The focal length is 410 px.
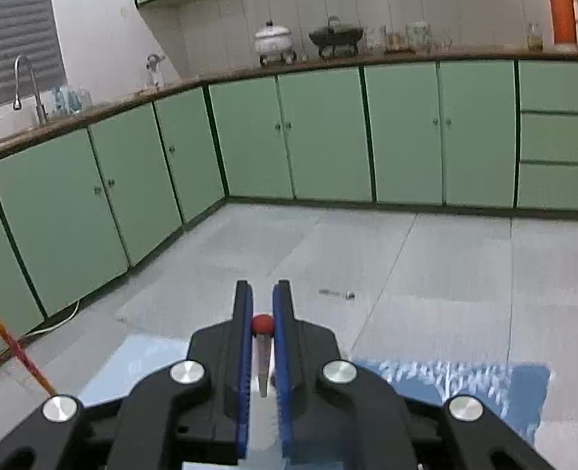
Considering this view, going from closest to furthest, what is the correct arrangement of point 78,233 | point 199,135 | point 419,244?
point 78,233 < point 419,244 < point 199,135

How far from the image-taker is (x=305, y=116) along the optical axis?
2.04 metres

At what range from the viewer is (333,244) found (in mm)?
1885

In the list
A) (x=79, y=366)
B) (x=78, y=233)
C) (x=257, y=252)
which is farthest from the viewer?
(x=257, y=252)

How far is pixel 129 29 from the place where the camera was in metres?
2.28

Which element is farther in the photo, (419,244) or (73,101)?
(73,101)

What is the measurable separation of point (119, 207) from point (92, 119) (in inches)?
16.68

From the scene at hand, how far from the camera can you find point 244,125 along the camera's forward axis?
7.333 feet

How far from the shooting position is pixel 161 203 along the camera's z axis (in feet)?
6.61

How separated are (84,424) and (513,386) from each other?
1.680 ft

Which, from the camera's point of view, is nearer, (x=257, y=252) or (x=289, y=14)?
(x=257, y=252)

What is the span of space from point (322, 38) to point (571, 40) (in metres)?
1.30

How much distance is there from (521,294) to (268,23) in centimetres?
197.2

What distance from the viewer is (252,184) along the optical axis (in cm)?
241.3

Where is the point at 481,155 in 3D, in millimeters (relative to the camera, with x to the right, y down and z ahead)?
(901, -347, 1725)

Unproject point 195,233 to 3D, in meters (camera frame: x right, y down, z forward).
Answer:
(-0.515, -0.008, 2.220)

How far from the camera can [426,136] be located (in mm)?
1807

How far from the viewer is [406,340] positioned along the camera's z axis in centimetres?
125.2

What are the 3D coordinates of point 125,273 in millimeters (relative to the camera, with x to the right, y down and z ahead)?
(-801, 202, 1892)

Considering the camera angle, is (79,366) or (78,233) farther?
(78,233)

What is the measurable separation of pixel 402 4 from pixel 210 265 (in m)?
1.77

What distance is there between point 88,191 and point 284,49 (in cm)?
133.7

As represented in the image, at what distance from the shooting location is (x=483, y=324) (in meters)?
1.24
